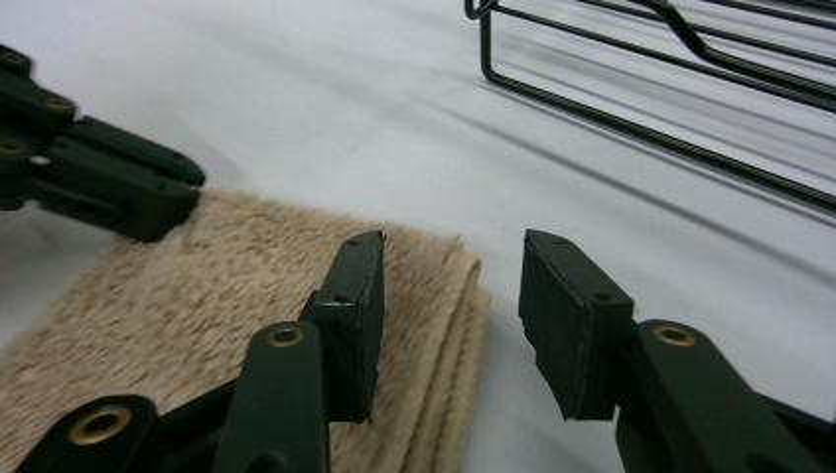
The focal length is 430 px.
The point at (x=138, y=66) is 0.0 centimeters above the tabletop.
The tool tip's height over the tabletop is 2.3 centimeters.
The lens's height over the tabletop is 12.1 centimeters.
